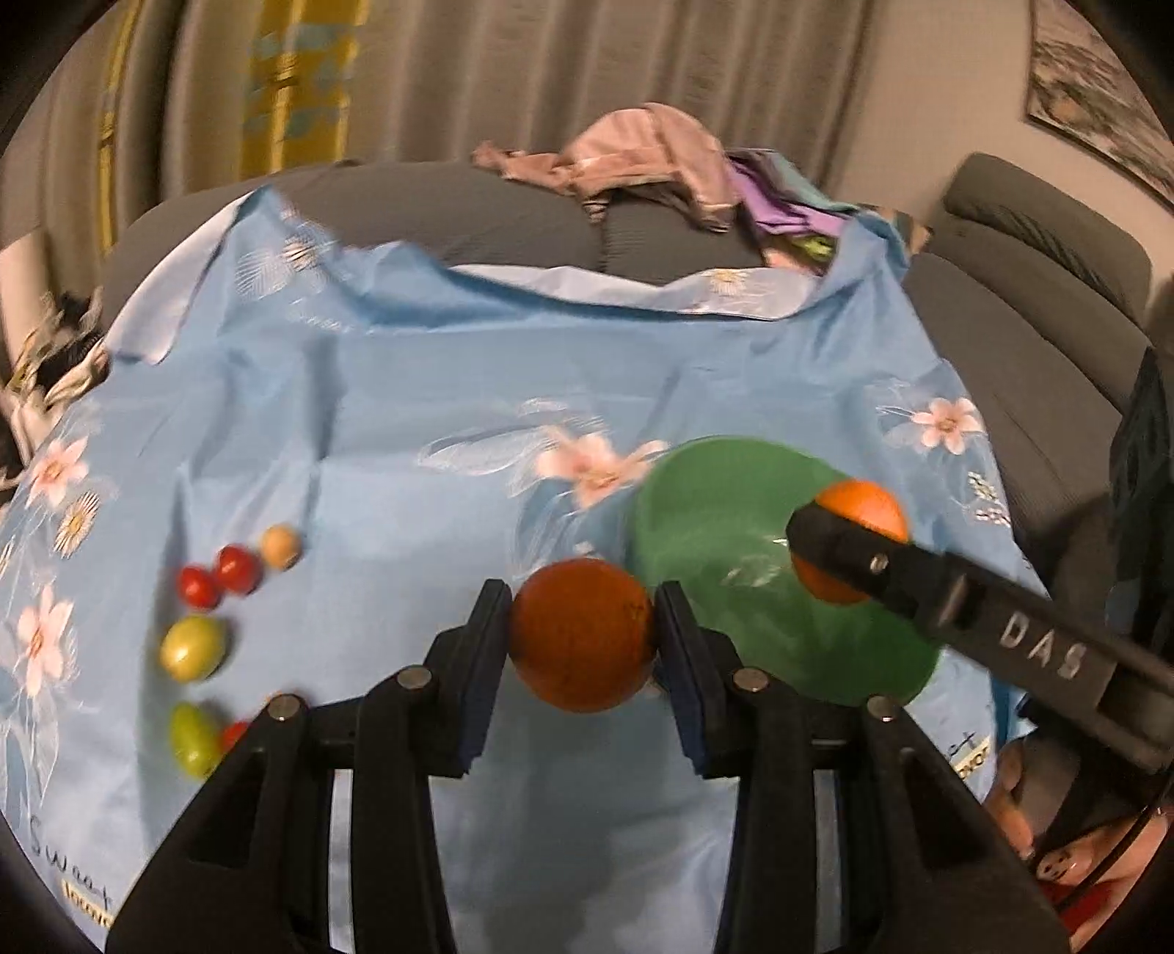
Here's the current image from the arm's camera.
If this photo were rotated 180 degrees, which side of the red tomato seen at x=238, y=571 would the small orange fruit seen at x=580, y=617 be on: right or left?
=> left
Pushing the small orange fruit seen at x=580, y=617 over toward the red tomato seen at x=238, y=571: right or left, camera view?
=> left
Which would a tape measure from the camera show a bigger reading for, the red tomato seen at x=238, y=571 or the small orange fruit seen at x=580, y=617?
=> the red tomato
